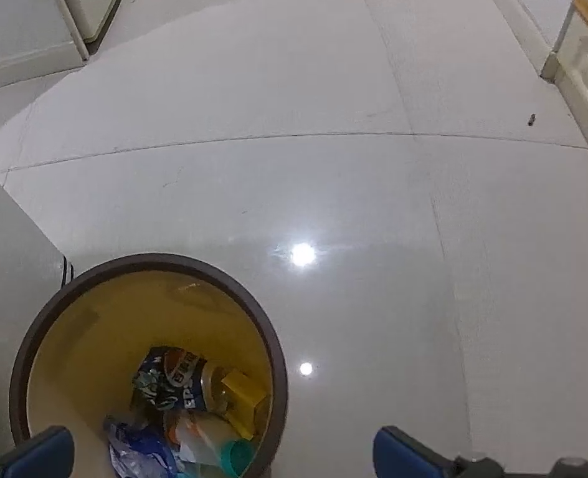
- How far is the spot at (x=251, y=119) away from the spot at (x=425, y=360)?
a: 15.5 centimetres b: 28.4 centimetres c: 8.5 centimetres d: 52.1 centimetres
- d
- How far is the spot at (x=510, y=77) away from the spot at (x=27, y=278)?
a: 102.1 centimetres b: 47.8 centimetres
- a
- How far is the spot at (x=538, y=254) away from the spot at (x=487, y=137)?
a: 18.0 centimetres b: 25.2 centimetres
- b
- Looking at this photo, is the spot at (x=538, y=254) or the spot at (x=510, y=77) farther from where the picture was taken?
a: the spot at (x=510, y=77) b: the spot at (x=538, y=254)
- a
